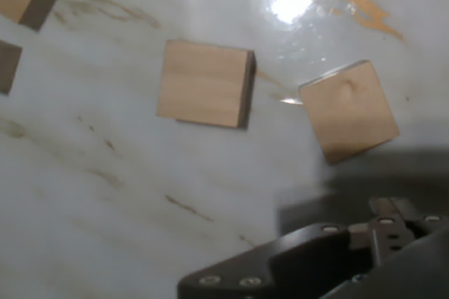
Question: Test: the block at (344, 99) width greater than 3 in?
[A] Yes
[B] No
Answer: B

